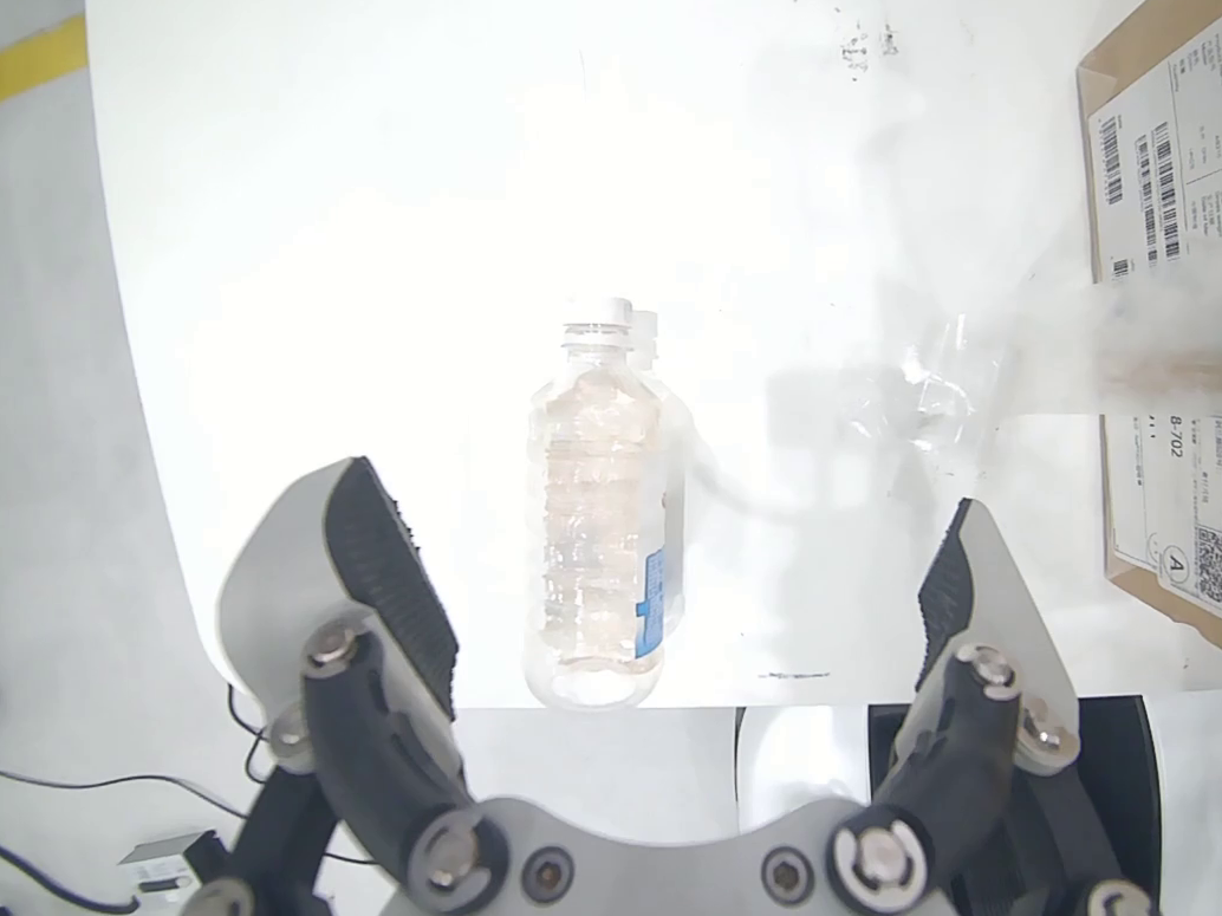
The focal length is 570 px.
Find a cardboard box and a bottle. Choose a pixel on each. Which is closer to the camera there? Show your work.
Cardboard box: at (1211, 131), depth ~ 16.4 cm
Bottle: at (592, 430), depth ~ 23.8 cm
Depths: 16.4 < 23.8
Closer: cardboard box
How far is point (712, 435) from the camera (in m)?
0.282
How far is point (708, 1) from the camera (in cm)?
24.4
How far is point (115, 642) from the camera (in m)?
1.126
